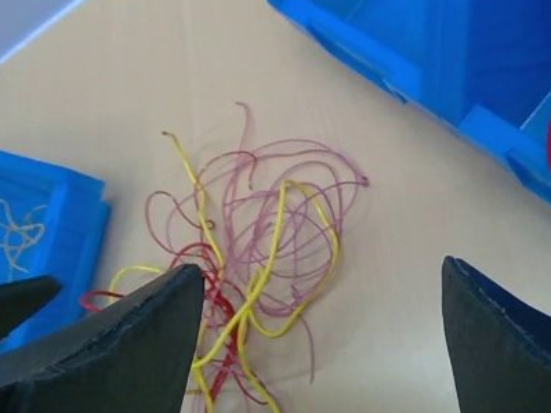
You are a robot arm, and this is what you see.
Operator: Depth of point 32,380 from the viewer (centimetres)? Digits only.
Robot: 7.6
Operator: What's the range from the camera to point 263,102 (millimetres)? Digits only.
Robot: 401
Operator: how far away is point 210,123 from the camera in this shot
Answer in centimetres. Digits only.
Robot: 42.7
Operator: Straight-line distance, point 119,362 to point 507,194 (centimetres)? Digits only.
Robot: 23.5
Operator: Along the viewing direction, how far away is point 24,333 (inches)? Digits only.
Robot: 15.5
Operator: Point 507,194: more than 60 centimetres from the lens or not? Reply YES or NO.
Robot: NO.
